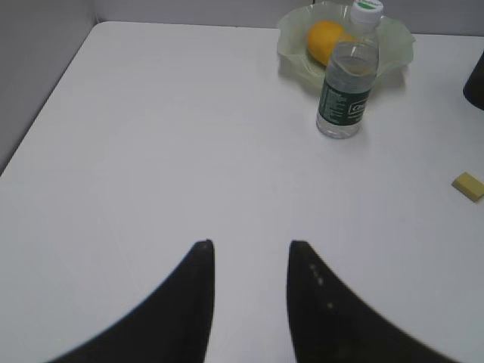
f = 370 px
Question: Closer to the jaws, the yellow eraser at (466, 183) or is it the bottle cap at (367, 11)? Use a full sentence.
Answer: Comparing distances from the fingertips to the yellow eraser at (466, 183) and to the bottle cap at (367, 11), the shorter one belongs to the bottle cap.

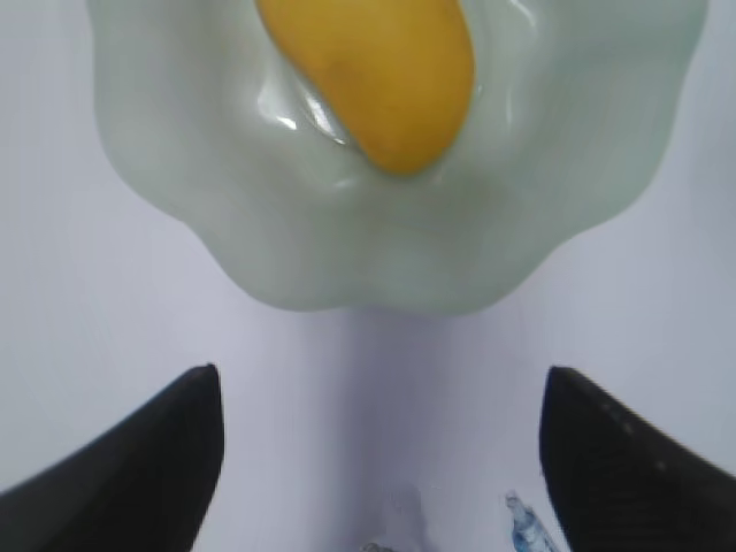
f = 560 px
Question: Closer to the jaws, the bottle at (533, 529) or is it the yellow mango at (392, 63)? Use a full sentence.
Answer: Comparing distances from the fingertips to the bottle at (533, 529) and to the yellow mango at (392, 63), the shorter one belongs to the yellow mango.

